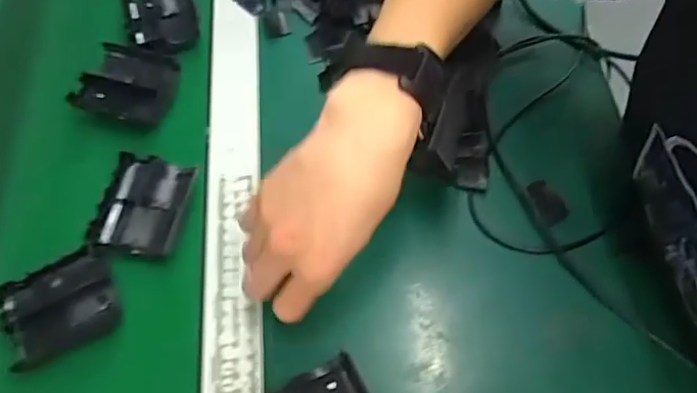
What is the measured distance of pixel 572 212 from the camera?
427 millimetres

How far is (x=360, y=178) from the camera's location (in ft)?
1.105

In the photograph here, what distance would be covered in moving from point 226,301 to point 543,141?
0.277m

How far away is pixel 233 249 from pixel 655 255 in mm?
303

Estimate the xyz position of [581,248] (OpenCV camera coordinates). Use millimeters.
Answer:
(168, 37, 414)

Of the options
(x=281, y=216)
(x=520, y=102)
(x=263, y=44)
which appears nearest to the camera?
(x=281, y=216)

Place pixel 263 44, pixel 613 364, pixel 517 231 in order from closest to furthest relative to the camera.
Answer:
pixel 613 364
pixel 517 231
pixel 263 44

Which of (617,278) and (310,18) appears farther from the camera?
(310,18)

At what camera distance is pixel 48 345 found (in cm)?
40.4

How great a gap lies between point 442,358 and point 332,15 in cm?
31.0

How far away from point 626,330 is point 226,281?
0.924 feet

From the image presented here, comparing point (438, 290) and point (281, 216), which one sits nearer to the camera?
point (281, 216)

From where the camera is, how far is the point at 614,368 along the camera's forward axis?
1.233 feet

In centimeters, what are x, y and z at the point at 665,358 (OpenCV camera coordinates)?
(20.5, 10.5, 37.0)

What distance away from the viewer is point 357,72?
0.343 m

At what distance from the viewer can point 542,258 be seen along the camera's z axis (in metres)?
0.415

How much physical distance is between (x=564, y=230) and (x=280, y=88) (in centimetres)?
29.5

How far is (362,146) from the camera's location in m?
0.334

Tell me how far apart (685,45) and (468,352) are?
229 millimetres

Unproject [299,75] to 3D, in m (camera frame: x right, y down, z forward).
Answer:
(-0.047, -0.117, 0.554)

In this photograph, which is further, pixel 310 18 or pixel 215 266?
pixel 310 18

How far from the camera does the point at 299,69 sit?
0.549 metres

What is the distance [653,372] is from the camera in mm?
368
